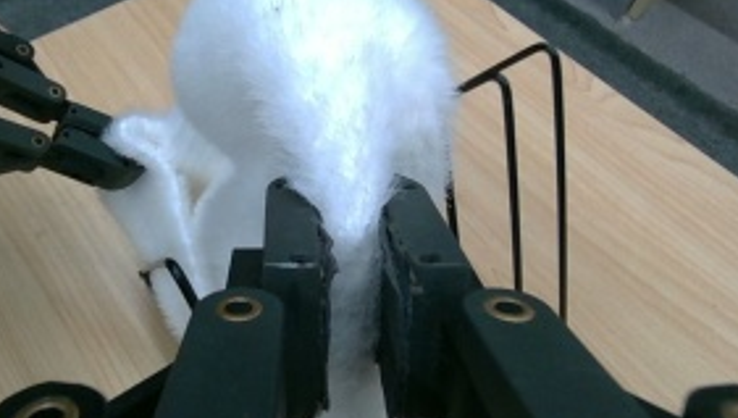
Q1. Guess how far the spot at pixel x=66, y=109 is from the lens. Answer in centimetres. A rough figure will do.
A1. 23 centimetres

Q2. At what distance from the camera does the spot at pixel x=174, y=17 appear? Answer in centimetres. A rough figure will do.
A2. 44 centimetres

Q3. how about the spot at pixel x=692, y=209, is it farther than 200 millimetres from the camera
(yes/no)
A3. yes

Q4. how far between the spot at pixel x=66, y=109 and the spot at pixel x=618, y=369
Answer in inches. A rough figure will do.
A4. 13 inches

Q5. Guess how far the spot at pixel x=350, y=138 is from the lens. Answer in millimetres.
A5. 104 millimetres

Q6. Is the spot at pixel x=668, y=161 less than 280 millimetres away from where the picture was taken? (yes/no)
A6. no

